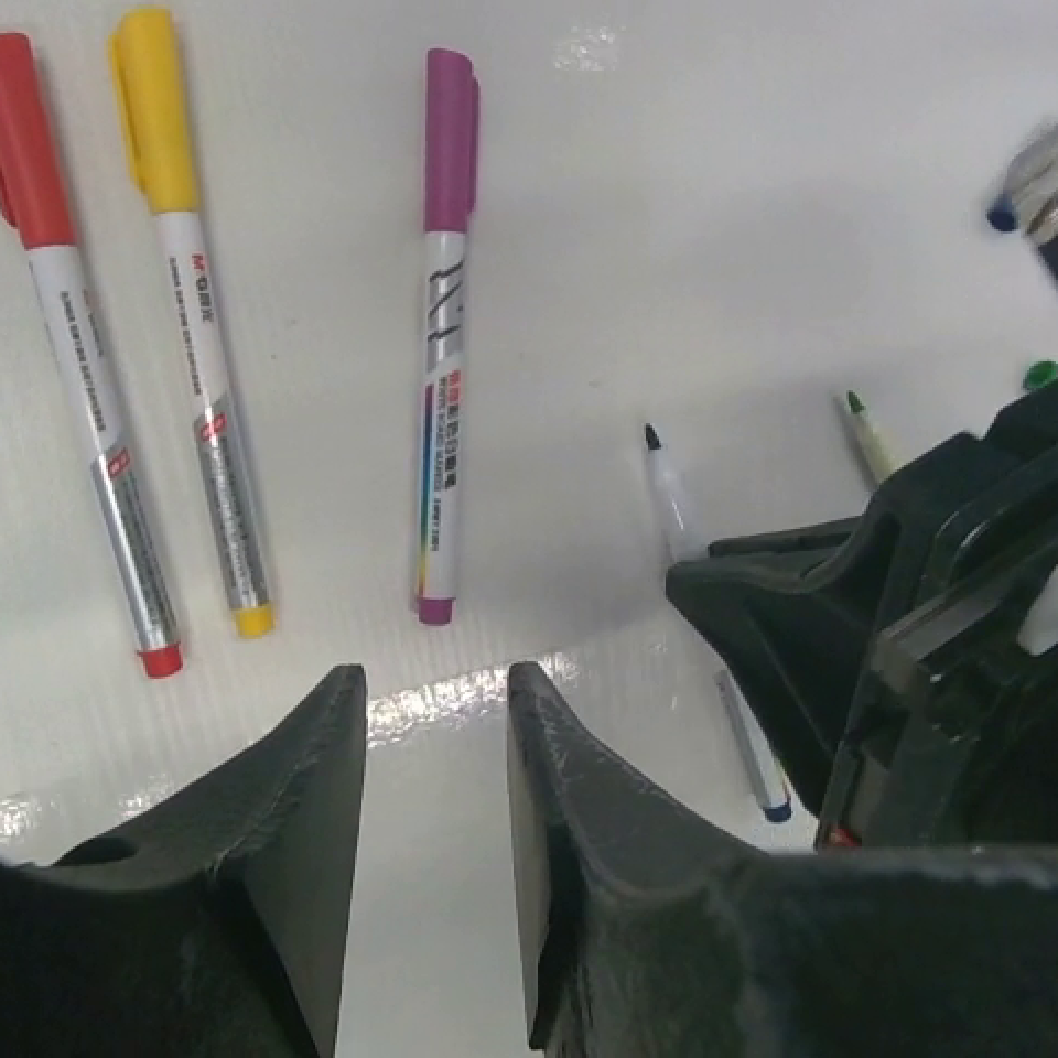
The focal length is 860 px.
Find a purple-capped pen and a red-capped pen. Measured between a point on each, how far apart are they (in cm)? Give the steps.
Purple-capped pen: at (452, 89), depth ≈ 20.3 cm
Red-capped pen: at (1, 76), depth ≈ 17.2 cm
Offset across the image ≈ 9.2 cm
Depth offset = 20.3 - 17.2 = 3.1 cm
Distance = √(offset across the image² + depth offset²) = √(9.2² + 3.1²) = 9.7 cm
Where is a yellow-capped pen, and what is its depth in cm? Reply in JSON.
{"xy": [148, 76], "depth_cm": 18.2}
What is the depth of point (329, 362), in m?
0.213
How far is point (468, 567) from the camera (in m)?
0.234
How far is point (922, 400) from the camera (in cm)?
27.9
